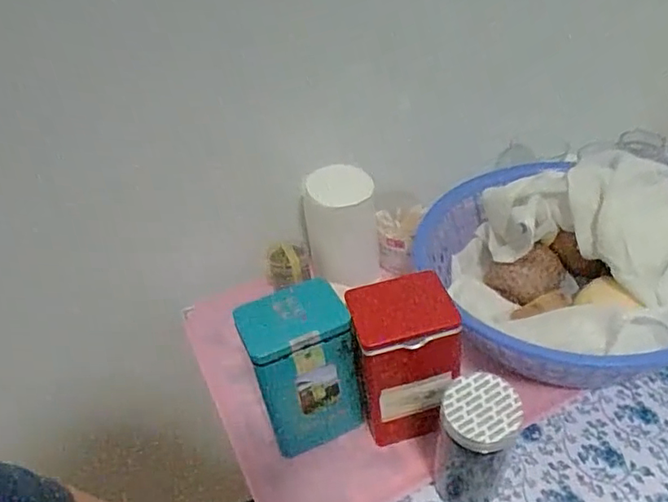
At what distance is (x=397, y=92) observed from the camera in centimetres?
63.0

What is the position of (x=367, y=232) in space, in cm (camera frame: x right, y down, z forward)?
(4.0, -2.0, 64.3)

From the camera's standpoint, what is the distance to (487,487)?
45.8cm

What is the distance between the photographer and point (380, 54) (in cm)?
54.8

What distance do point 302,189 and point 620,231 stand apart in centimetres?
34.0

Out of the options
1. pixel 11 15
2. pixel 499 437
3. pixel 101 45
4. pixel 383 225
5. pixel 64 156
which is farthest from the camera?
pixel 383 225

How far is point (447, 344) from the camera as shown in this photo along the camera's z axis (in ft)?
1.433

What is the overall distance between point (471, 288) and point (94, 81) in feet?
1.382

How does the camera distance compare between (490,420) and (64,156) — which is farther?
(64,156)

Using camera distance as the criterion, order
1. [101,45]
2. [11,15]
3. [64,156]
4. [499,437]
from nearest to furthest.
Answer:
[499,437] < [11,15] < [101,45] < [64,156]

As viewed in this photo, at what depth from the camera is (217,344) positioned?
0.635 metres

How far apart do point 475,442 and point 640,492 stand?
0.188 meters

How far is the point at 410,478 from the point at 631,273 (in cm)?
29.2

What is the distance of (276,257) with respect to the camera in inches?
24.91

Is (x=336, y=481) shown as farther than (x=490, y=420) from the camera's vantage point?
Yes

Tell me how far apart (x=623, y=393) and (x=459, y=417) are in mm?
236

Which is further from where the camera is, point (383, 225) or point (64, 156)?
point (383, 225)

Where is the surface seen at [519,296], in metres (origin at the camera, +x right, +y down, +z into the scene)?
(0.202, 0.049, 0.592)

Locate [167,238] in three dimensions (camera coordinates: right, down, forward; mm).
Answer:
(-210, -15, 722)

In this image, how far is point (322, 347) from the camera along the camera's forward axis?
1.459 ft

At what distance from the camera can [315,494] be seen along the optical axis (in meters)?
0.486

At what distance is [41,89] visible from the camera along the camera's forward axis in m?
0.543

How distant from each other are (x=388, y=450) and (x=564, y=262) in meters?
0.300
